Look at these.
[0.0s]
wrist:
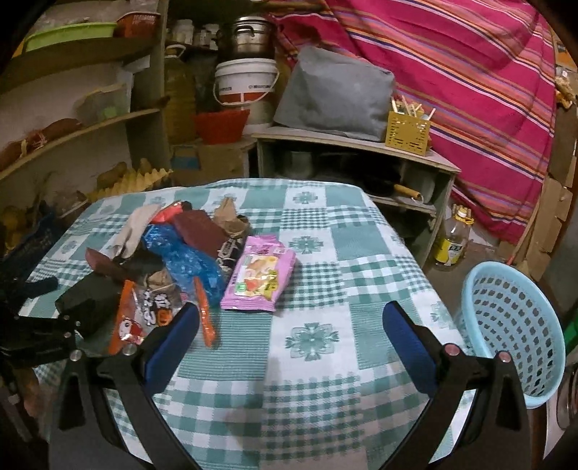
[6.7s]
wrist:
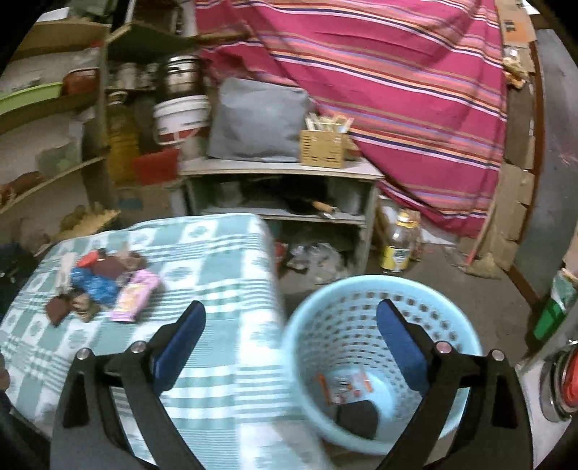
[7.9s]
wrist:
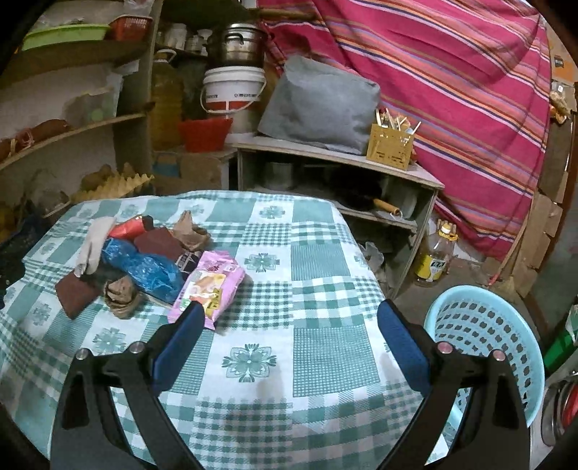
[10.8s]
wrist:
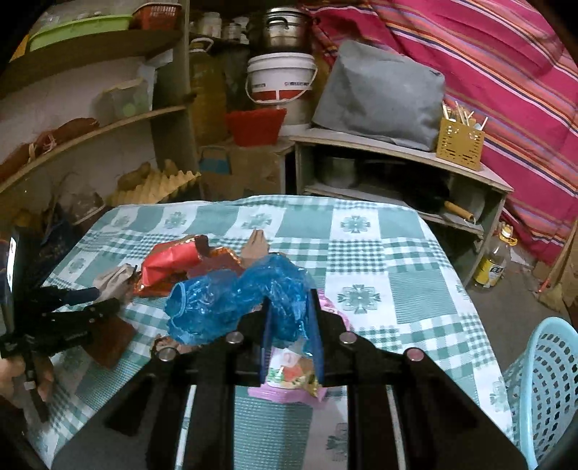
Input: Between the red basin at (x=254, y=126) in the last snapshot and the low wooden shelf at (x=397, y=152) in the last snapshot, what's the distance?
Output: 46.5cm.
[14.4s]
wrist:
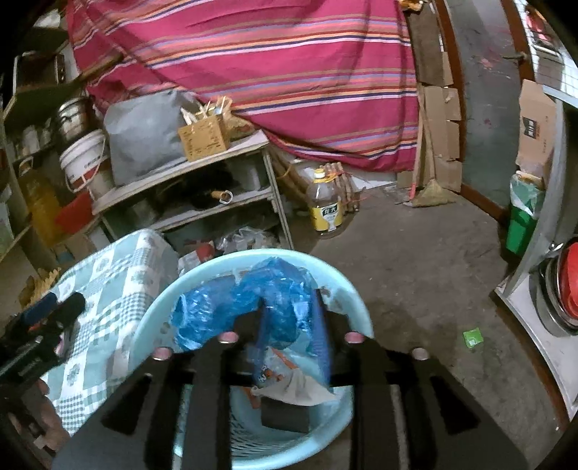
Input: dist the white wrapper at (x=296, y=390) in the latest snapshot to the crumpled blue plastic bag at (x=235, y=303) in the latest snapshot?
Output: 25.8cm.
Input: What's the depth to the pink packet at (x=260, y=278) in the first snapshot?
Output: 22.4cm.
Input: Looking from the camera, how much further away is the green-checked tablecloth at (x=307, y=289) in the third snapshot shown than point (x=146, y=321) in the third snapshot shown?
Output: 7.1cm.
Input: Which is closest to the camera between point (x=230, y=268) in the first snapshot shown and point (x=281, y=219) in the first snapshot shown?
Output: Point (x=230, y=268) in the first snapshot shown.
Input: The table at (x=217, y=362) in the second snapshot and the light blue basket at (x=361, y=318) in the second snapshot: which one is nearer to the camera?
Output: The table.
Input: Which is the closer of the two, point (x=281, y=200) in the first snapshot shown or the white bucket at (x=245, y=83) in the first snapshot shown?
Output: Point (x=281, y=200) in the first snapshot shown.
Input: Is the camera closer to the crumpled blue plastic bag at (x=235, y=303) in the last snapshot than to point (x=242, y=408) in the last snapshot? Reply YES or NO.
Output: YES.
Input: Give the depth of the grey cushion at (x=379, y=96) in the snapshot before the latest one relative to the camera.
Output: 57.6cm.
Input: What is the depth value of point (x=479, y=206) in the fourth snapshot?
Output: 55.1cm.
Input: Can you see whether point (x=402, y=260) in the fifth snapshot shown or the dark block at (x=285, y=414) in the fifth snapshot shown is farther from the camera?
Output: Point (x=402, y=260) in the fifth snapshot shown.
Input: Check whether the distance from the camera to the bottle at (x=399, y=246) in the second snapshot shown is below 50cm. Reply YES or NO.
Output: NO.
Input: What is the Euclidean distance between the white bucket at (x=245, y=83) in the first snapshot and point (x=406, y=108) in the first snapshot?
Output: 66.8cm.
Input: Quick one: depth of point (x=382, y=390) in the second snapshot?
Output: 32.5cm.
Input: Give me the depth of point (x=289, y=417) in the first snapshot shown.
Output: 12.9cm.
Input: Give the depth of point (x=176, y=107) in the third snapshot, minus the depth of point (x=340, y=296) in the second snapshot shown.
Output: 50.3cm.
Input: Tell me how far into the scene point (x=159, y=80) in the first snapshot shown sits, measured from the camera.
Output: 56.6cm.
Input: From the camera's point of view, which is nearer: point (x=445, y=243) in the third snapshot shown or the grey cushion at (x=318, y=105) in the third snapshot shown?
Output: The grey cushion at (x=318, y=105) in the third snapshot shown.
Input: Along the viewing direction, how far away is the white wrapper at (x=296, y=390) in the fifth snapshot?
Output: 28.5cm.
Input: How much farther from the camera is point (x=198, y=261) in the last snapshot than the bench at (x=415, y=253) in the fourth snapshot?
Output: 66.5cm.
